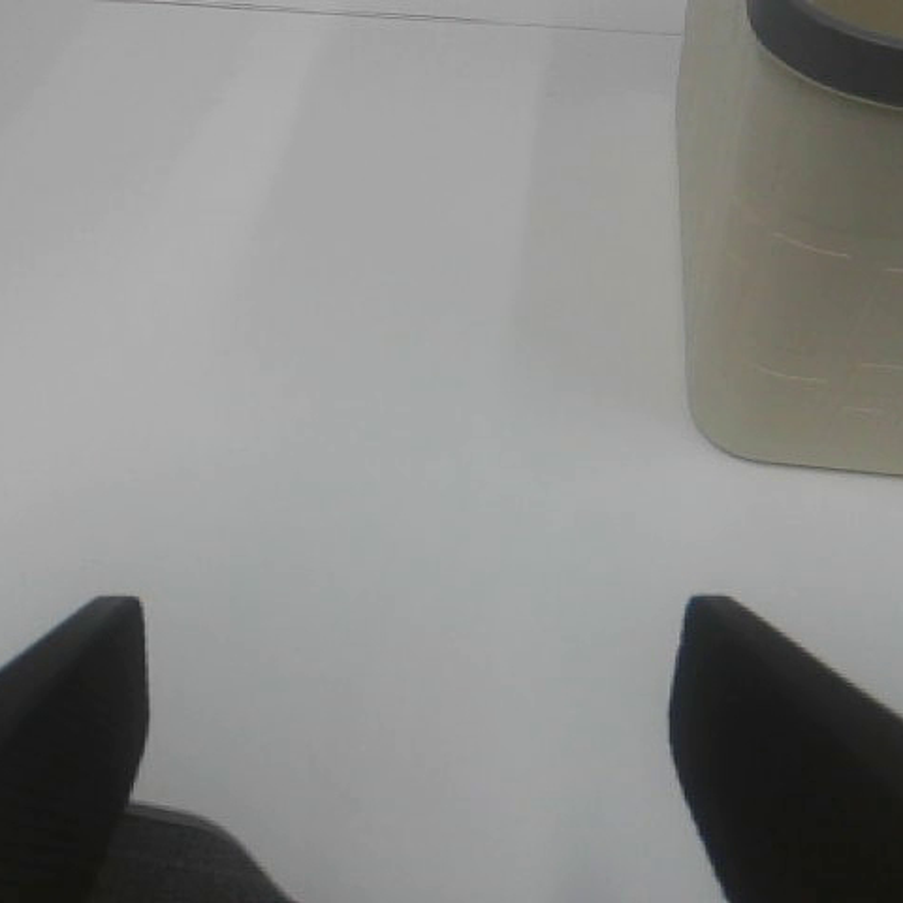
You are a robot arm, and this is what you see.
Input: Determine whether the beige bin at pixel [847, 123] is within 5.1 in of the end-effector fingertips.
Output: no
